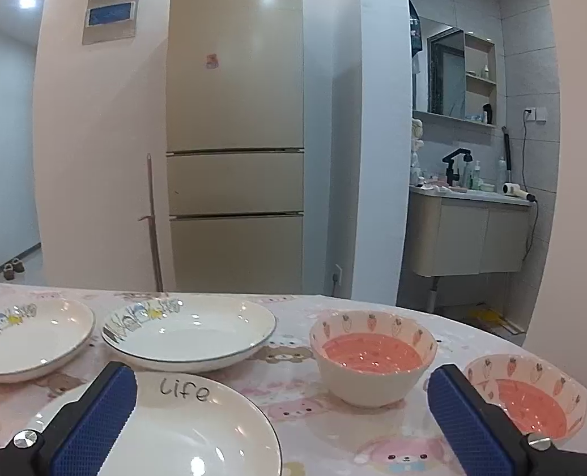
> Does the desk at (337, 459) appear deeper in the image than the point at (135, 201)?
No.
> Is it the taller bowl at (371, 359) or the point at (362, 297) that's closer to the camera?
The taller bowl at (371, 359).
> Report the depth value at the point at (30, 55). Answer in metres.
Roughly 2.48 metres.
